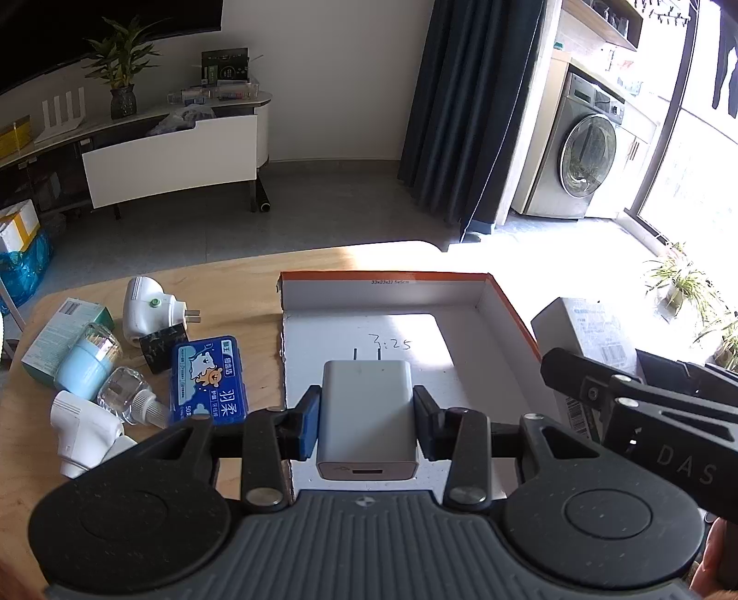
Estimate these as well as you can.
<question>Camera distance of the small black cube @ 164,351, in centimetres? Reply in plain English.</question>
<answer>Around 25.4 centimeters.</answer>
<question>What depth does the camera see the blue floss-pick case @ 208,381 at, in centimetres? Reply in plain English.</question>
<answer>Its depth is about 23.5 centimeters.</answer>
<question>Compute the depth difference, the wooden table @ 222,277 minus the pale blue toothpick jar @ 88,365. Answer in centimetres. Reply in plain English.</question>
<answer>15.4 centimeters farther.</answer>
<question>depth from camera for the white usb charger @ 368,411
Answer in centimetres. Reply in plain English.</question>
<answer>I'd say 12.4 centimeters.</answer>
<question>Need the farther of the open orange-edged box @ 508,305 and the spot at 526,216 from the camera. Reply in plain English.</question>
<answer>The spot at 526,216 is further away.</answer>
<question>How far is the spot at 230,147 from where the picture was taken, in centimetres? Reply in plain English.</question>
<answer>Somewhere near 90.6 centimeters.</answer>
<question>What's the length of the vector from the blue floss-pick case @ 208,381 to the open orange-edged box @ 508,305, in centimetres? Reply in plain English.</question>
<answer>28.1 centimeters or so.</answer>
